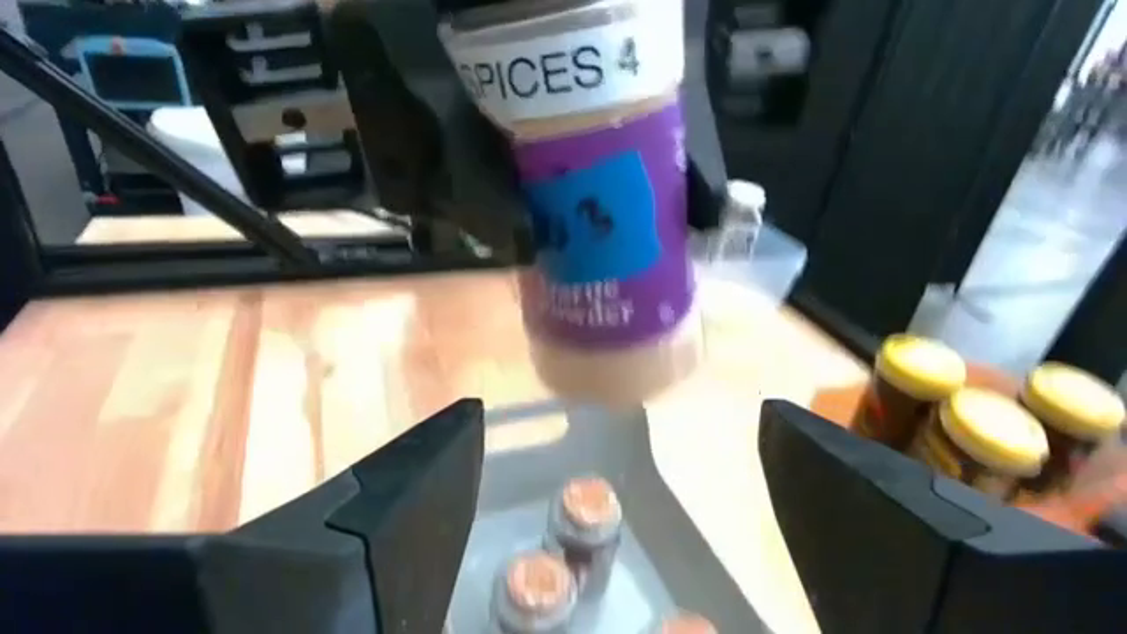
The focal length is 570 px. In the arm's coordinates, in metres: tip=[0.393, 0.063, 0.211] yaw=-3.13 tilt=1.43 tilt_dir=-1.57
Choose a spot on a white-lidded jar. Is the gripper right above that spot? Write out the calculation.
White-lidded jar: pixel (569, 64)
Spot straight below the gripper: below the image
Error right in the image ≈ -0.013 m
Error up in the image ≈ 0.015 m
Image right, in the arm's axes = (cos(yaw), sin(yaw)) = (cos(-3.13), sin(-3.13)) = (-1.000, -0.012)
Image up, in the arm's axes = (-sin(yaw), cos(yaw)) = (0.012, -1.000)
Move = error right * image right + error up * image up = -0.013 * (-1.000, -0.012) + 0.015 * (0.012, -1.000) = (0.013, -0.015) m
Target = tip + move = (0.393, 0.063) + (0.013, -0.015) = (0.406, 0.048) m
Length of the move = sqrt(0.013^2 + (-0.015)^2) = 0.01985 m
Lined up (within 0.02 m)? 0.01985 < 0.02, so yes
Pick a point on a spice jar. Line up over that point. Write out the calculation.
Spice jar: pixel (979, 441)
Spot straight below the gripper: below the image
Error right in the image ≈ 0.215 m
Error up in the image ≈ 0.146 m
Image right, in the arm's axes = (cos(yaw), sin(yaw)) = (cos(-3.13), sin(-3.13)) = (-1.000, -0.012)
Image up, in the arm's axes = (-sin(yaw), cos(yaw)) = (0.012, -1.000)
Move = error right * image right + error up * image up = 0.215 * (-1.000, -0.012) + 0.146 * (0.012, -1.000) = (-0.213, -0.149) m
Target = tip + move = (0.393, 0.063) + (-0.213, -0.149) = (0.180, -0.086) m
Length of the move = sqrt((-0.213)^2 + (-0.149)^2) = 0.260 m
Lined up to begin with (within 0.02 m)? 0.260 >= 0.02, so no
